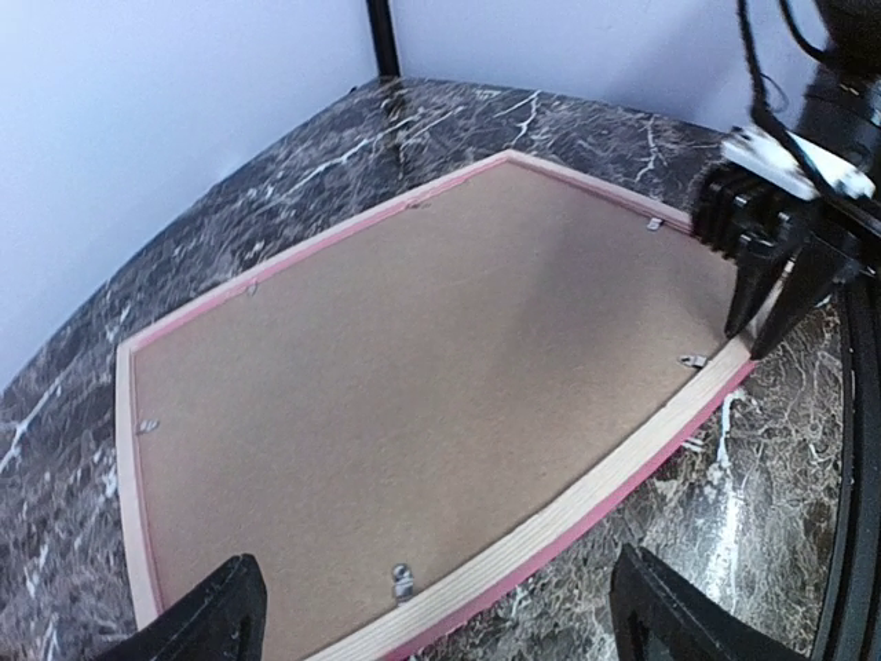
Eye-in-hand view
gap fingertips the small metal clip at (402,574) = 13.4 cm.
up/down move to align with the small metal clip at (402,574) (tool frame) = Down by 10.6 cm.
